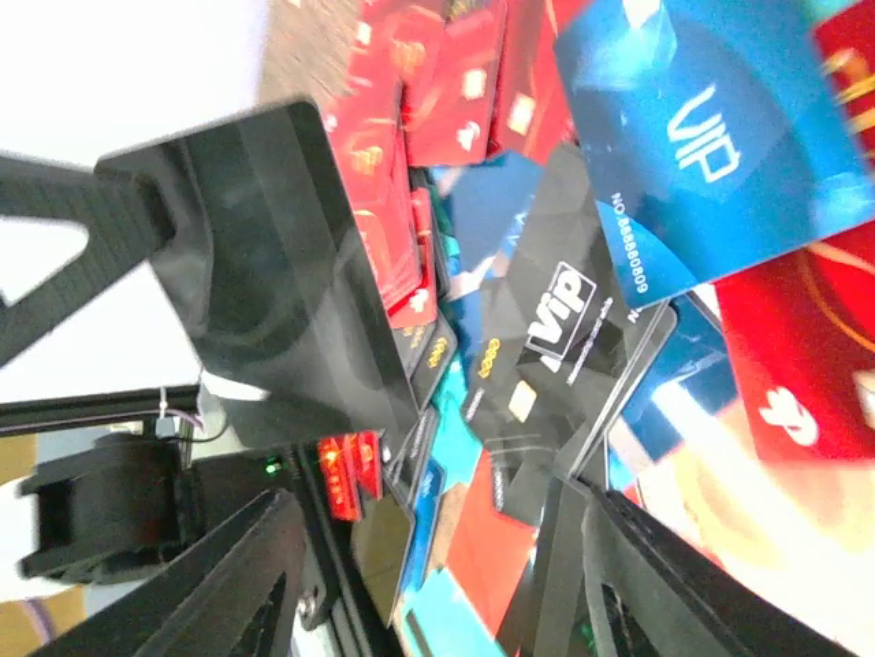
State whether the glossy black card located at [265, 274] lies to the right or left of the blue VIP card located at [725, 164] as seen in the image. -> left
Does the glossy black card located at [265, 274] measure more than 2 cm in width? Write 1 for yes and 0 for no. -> 1
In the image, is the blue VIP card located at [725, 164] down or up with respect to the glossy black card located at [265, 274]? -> up
